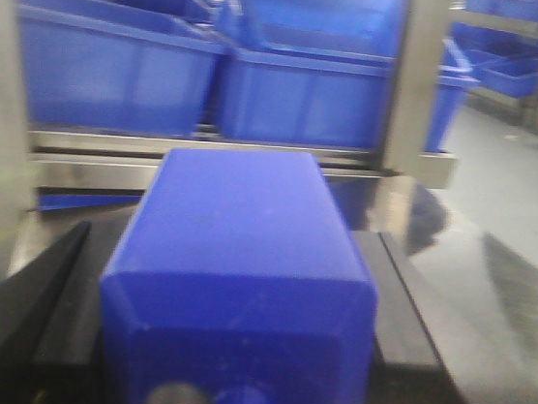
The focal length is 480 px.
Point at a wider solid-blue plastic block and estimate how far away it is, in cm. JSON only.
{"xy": [238, 291], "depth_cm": 7.2}
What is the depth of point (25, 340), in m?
0.07
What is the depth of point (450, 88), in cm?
88.7
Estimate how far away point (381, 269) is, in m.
0.10
